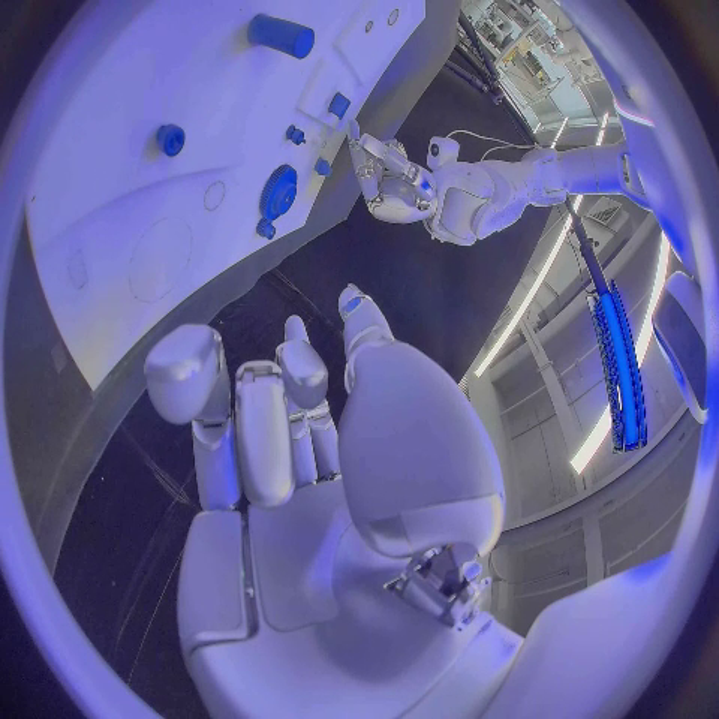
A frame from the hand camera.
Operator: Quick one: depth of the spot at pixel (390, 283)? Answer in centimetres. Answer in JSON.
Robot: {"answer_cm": 103.7}
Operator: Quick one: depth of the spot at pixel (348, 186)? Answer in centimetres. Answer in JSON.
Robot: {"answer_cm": 50.8}
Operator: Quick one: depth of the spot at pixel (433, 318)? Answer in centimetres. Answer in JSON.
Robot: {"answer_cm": 110.2}
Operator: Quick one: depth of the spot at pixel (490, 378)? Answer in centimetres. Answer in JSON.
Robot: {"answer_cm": 256.8}
